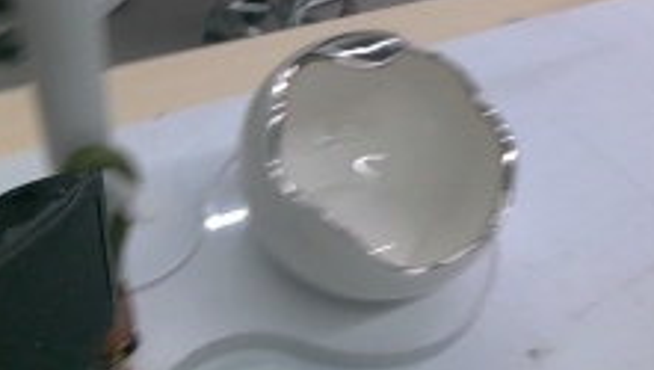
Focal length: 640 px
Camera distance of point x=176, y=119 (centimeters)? 41.8 cm.
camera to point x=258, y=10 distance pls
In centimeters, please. 154.8 cm.
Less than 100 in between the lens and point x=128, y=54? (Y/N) Y.
